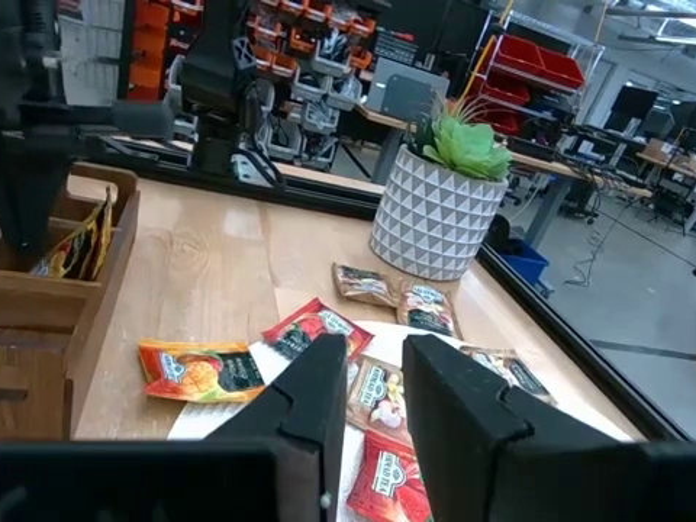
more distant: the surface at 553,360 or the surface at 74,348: surface at 553,360
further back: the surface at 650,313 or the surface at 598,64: surface at 598,64
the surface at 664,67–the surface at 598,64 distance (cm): 59
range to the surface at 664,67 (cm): 465
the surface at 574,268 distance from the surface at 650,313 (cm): 57
